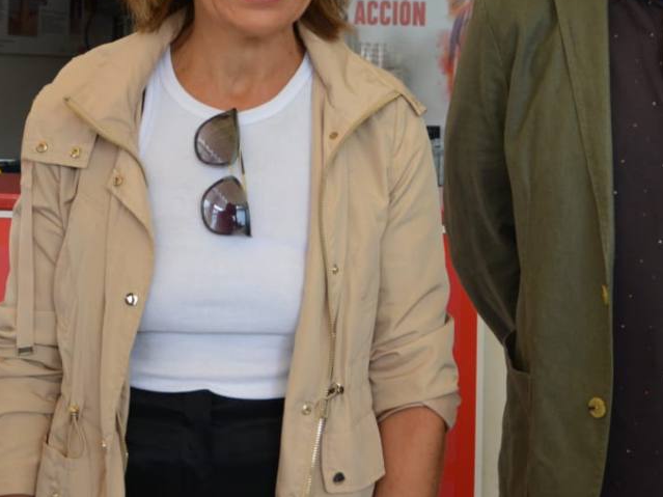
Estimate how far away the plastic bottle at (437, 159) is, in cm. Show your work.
Opposite edges: (431, 125), (441, 185)
Real size ≈ 23.2 cm
Size in the image = √((441 − 431)² + (185 − 125)²) = 61 px
Focal length ≈ 1250 px
Depth = focal length × real size / size in the image = 1250 × 23.2 / 61 = 475.4 cm
